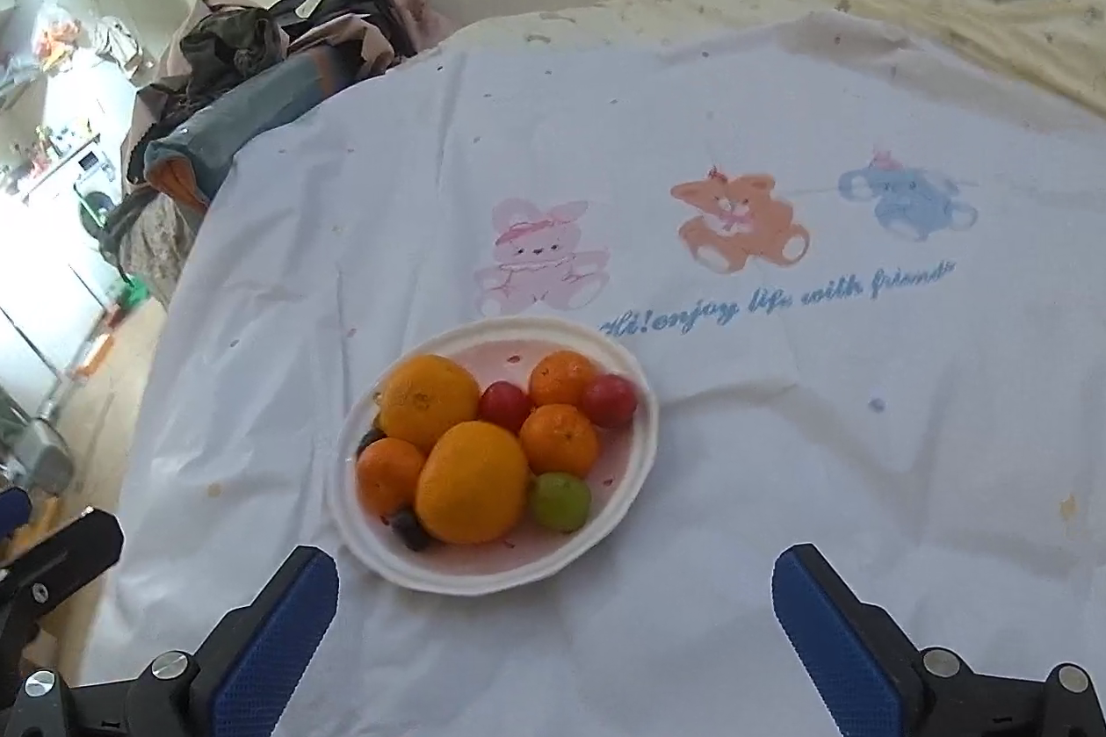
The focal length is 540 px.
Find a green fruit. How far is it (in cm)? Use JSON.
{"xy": [559, 502], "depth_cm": 26.7}
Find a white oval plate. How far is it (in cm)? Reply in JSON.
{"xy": [500, 347], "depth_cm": 37.3}
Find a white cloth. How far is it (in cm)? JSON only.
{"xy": [1008, 414], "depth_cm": 23.5}
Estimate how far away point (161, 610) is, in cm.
26.3
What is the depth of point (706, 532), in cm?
25.4
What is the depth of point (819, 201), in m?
0.40
